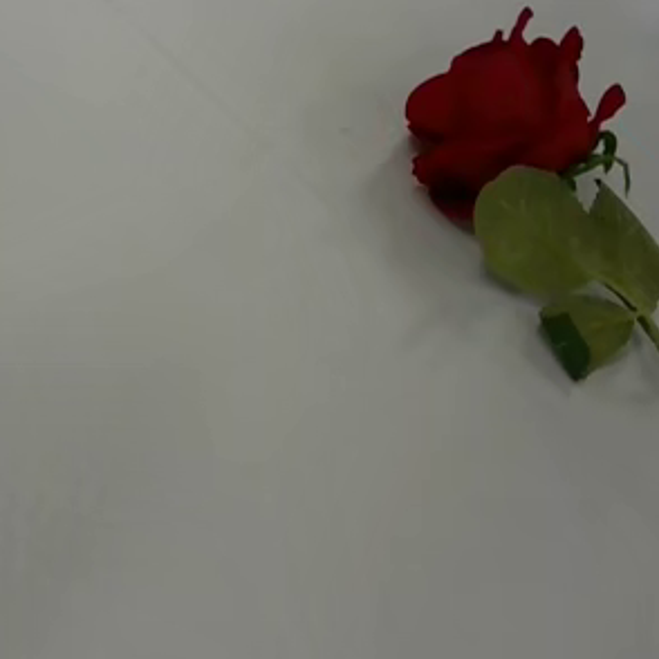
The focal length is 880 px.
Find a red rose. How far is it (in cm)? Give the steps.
Position in the image: (487, 110)
Edges: (417, 179), (576, 69)
Size in pixels = sqrt((576 - 417)^2 + (179 - 69)^2) = 193 px
True size: about 7.3 cm
Distance = focal length * true size / size in pixels = 880 * 7.3 / 193 = 33.3 cm
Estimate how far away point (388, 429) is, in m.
0.304
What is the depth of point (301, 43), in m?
0.387
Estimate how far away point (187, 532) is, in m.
0.264
